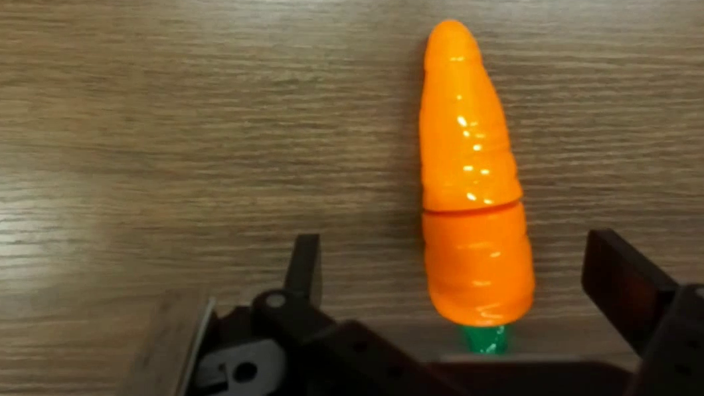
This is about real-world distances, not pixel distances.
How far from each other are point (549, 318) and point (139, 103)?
6.98 inches

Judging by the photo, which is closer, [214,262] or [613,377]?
[613,377]

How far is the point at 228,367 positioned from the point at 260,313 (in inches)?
0.52

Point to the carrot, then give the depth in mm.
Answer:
(471,158), 146 mm

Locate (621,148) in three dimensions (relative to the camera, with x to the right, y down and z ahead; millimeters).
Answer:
(102, -19, 181)

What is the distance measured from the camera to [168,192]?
18.3 centimetres

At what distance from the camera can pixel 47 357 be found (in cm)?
19.6

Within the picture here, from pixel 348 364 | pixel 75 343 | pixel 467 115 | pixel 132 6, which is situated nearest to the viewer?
pixel 348 364

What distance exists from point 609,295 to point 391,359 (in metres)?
0.090

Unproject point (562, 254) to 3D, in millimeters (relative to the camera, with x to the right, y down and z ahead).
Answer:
(83, 22, 189)

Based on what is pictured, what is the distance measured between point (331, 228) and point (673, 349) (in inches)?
4.69

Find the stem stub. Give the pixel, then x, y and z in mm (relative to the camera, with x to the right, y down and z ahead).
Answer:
[487, 339], at (44, 46, 156)

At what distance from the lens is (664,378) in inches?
3.21

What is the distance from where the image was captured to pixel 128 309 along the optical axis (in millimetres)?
192

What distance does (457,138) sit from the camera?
147mm

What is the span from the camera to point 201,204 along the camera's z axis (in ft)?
0.605

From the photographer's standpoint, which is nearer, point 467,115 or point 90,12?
point 467,115

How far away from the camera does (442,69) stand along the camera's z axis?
0.492ft

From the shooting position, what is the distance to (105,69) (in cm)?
17.5
